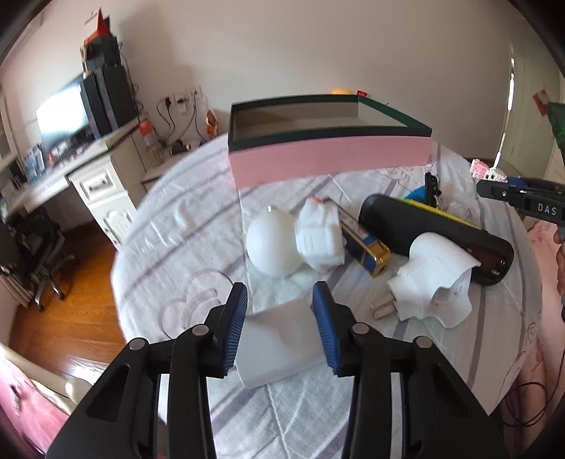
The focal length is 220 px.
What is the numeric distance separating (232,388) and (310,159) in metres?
0.23

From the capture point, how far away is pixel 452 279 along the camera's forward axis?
3.39 inches

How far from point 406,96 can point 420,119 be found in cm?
27.3

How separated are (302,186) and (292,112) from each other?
0.851 ft

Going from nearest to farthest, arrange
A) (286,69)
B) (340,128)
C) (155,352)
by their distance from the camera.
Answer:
(155,352) → (340,128) → (286,69)

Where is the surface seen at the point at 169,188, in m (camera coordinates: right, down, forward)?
(-0.148, -0.060, 0.267)

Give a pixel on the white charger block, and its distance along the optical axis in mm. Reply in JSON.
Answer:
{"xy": [278, 339], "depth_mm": 106}

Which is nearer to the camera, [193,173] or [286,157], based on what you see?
[286,157]

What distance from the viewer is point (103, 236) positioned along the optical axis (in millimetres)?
1342

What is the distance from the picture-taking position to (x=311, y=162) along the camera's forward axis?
0.24 metres

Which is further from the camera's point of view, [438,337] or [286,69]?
[286,69]

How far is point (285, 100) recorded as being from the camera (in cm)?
38.6

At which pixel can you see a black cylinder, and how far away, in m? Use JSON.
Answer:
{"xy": [401, 221], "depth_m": 0.143}

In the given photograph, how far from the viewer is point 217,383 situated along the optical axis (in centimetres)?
10.2

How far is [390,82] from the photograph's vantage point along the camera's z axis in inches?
44.76

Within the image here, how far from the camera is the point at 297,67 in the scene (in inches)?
40.96

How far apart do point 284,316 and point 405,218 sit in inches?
4.37

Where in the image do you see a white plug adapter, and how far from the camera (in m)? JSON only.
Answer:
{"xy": [427, 286], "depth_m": 0.099}

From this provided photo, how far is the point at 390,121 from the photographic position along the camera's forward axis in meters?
0.32

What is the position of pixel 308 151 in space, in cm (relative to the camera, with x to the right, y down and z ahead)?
(3.5, -9.1, 23.1)
